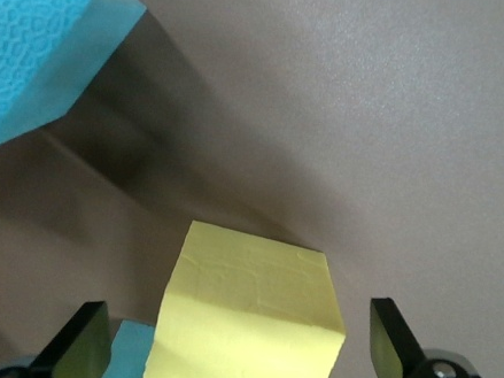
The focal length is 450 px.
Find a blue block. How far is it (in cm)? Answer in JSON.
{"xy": [13, 20], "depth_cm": 11.9}
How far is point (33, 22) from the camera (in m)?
0.12
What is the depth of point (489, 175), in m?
0.20
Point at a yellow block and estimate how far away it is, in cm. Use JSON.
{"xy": [250, 333], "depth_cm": 13.5}
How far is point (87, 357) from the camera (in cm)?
13.0
